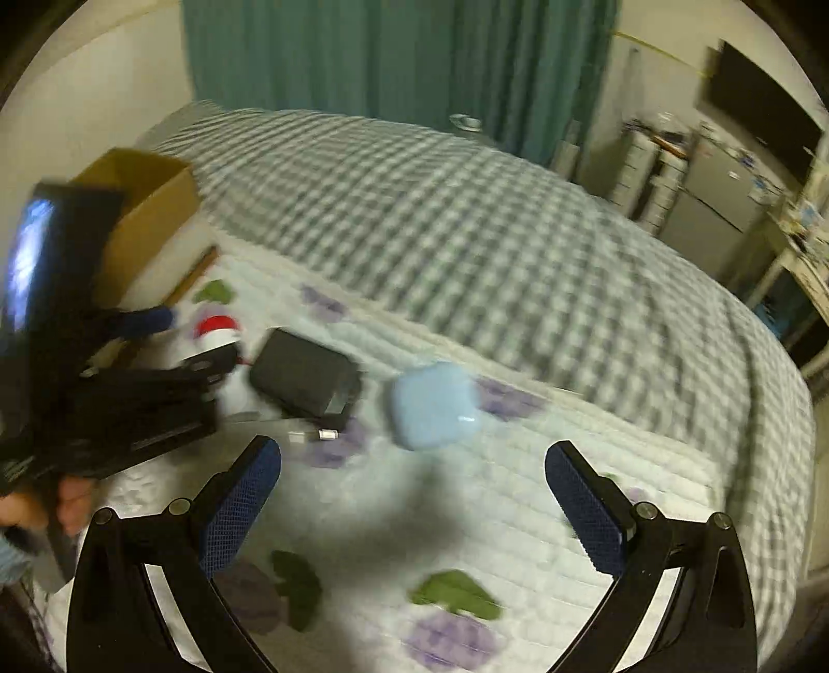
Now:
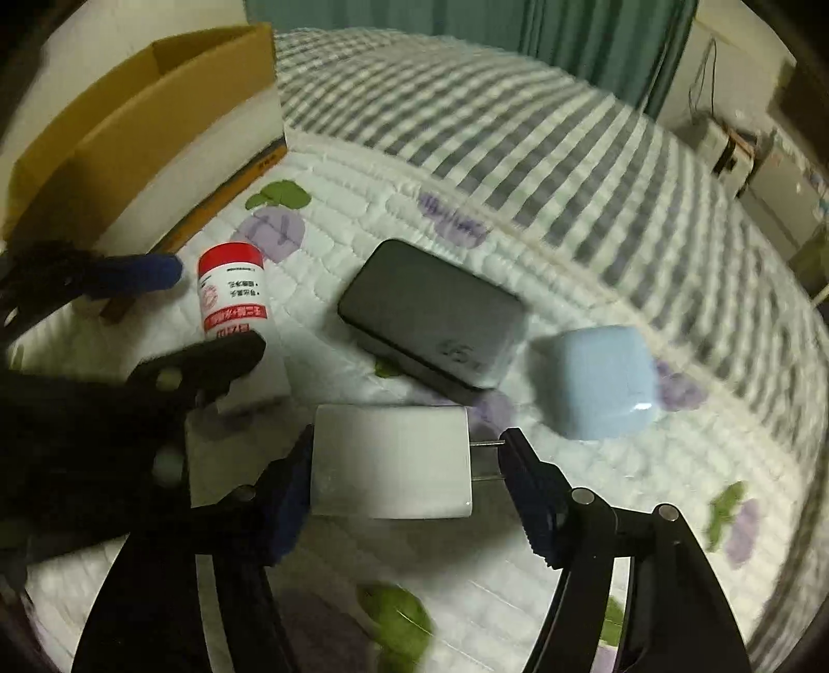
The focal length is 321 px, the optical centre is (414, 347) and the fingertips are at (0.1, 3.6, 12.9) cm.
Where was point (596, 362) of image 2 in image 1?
[421, 393]
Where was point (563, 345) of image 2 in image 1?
[397, 382]
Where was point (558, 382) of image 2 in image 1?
[394, 410]
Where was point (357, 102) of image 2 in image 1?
[266, 206]
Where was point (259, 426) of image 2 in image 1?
[207, 450]
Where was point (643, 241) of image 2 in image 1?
[478, 287]
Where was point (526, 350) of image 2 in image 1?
[380, 388]
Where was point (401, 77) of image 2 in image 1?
[300, 177]
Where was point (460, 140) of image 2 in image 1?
[334, 234]
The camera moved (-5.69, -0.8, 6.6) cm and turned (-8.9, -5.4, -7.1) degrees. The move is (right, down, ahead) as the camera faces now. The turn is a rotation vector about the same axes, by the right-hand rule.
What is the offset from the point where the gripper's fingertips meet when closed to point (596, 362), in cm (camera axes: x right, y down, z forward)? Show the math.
In image 1: (421, 393)
Lens distortion: too large to triangulate
Estimated depth ~ 11.6 cm
Right of the camera ~ 7.4 cm
Down from the camera ~ 0.6 cm
From the fingertips = (right, down, depth) - fingertips = (7.4, 0.6, 11.6) - (0.1, 3.6, 12.9) = (7.3, -3.0, -1.3) cm
Is that point where the fingertips would close? no
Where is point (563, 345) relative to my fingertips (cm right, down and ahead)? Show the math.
In image 1: (397, 382)
Lens distortion: too large to triangulate
Estimated depth ~ 12.4 cm
Right of the camera ~ 6.3 cm
Down from the camera ~ -0.1 cm
From the fingertips = (right, down, depth) - fingertips = (6.3, -0.1, 12.4) - (0.1, 3.6, 12.9) = (6.2, -3.7, -0.5) cm
Is that point where the fingertips would close? no
